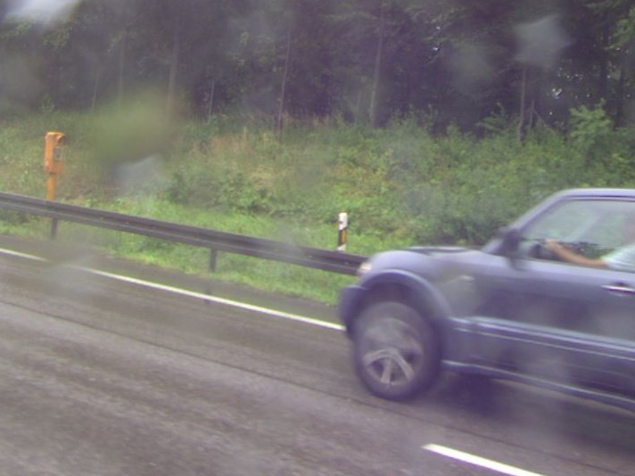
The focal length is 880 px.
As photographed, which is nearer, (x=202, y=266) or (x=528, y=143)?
(x=202, y=266)

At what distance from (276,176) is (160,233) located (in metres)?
3.70

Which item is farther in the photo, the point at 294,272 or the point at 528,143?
the point at 528,143

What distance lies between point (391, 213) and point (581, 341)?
10.5m

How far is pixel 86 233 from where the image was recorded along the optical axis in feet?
54.8

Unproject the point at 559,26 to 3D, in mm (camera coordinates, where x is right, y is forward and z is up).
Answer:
(5383, 19069, 4520)

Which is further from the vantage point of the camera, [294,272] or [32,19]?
[32,19]

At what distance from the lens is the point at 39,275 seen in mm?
11417

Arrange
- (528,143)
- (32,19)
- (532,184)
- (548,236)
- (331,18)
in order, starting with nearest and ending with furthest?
(548,236) → (532,184) → (528,143) → (331,18) → (32,19)

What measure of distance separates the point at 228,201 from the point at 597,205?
7.42 m

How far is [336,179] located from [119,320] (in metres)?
10.6

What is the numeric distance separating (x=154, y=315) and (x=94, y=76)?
95.0ft

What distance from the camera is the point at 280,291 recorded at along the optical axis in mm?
13364

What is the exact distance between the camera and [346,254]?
15.0 m

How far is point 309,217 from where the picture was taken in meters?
17.0

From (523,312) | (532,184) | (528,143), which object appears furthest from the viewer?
(528,143)

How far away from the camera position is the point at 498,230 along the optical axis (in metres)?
14.8

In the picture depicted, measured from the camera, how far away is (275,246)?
13.6 m

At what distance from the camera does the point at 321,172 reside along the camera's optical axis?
1944 centimetres

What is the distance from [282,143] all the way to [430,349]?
1530 centimetres

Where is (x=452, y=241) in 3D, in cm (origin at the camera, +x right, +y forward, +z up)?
(236, 1521, -4)

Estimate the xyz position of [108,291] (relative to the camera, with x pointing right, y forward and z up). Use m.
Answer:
(-2.51, 10.83, -0.61)

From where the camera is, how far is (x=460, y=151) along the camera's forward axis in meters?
19.5
